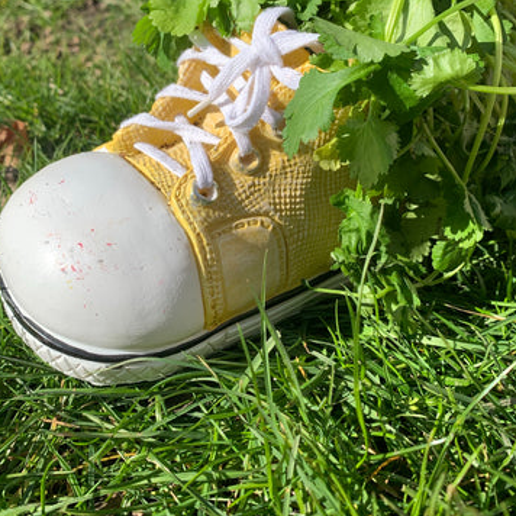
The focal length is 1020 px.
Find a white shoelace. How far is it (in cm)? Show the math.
Pixel: (229, 94)
Endpoints: (163, 164), (293, 18)
Apparent size = √((293 − 163)² + (164 − 18)²) = 195 px
Real size ≈ 10.2 cm
Distance = focal length × real size / apparent size = 1020 × 10.2 / 195 = 53.4 cm
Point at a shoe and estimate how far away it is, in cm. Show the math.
Pixel: (176, 219)
Endpoints: (39, 355), (315, 48)
Apparent size = √((315 − 39)² + (355 − 48)²) = 413 px
Real size ≈ 20.6 cm
Distance = focal length × real size / apparent size = 1020 × 20.6 / 413 = 50.9 cm
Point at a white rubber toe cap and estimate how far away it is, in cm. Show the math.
Pixel: (99, 258)
Endpoints: (21, 186), (186, 339)
Apparent size = √((186 − 21)² + (339 − 186)²) = 225 px
Real size ≈ 10.8 cm
Distance = focal length × real size / apparent size = 1020 × 10.8 / 225 = 49.0 cm
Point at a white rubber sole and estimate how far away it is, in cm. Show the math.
Pixel: (157, 358)
Endpoints: (41, 358), (339, 286)
Apparent size = √((339 − 41)² + (358 − 286)²) = 307 px
Real size ≈ 14.8 cm
Distance = focal length × real size / apparent size = 1020 × 14.8 / 307 = 49.2 cm
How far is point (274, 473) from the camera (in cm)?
43.4
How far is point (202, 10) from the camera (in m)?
0.567
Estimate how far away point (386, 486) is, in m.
0.443
